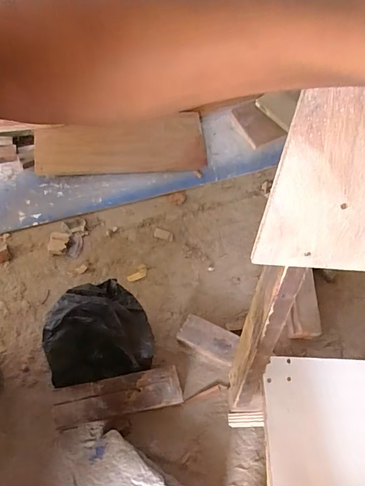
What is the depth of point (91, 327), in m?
0.55
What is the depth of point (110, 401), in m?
0.58
